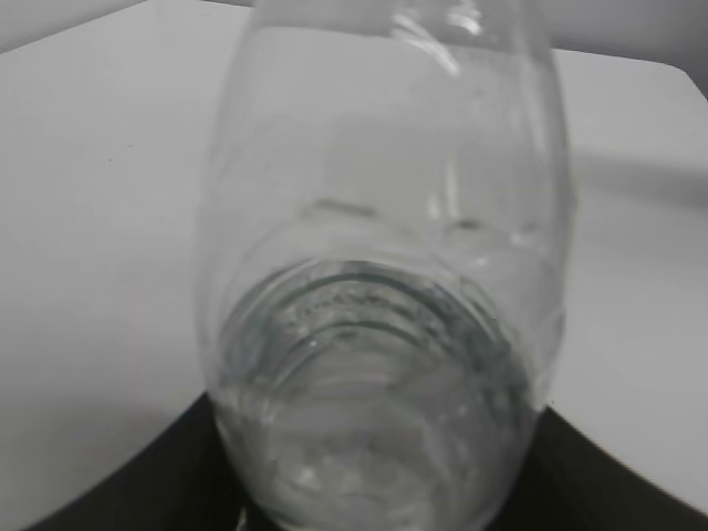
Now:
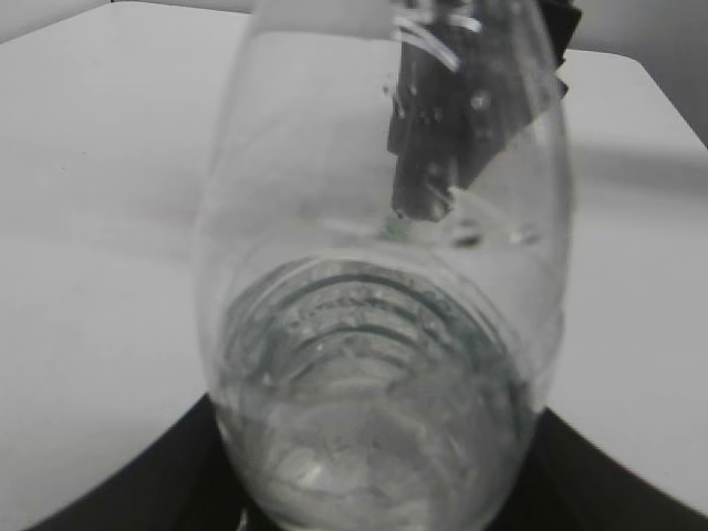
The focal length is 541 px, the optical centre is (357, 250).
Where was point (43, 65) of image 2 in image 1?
[90, 60]
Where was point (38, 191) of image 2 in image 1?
[83, 184]
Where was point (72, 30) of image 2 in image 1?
[118, 26]
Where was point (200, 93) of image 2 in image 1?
[241, 92]
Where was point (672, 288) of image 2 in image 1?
out of view
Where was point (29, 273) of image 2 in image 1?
[74, 263]
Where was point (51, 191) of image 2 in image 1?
[96, 184]
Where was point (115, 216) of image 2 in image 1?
[157, 210]
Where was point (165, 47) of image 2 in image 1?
[207, 45]
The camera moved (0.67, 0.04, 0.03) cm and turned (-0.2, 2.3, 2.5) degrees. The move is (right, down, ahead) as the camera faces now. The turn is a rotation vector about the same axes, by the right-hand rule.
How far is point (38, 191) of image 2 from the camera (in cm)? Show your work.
Same point in image 1: (83, 184)
Lens distortion: small
Corrected for the turn = (83, 184) rotated by (0.2, -2.3, -2.5) degrees = (52, 193)
Disparity in x = 52 - 38 = 14 px
Pixels from centre = 52 - 357 = -305 px
Depth = (focal length × move right - pixels from centre × move ahead) / disparity = (541 × 0.67 - (-305) × 0.03) / 14 = (362.47 - (-9.15)) / 14 = 371.62 / 14 = 26.5 cm
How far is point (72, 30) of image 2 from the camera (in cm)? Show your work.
Same point in image 1: (118, 26)
Lens distortion: small
Corrected for the turn = (118, 26) rotated by (0.2, -2.3, -2.5) degrees = (81, 31)
Disparity in x = 81 - 72 = 9 px, too small to triangulate
Depth ≈ 44.1 cm
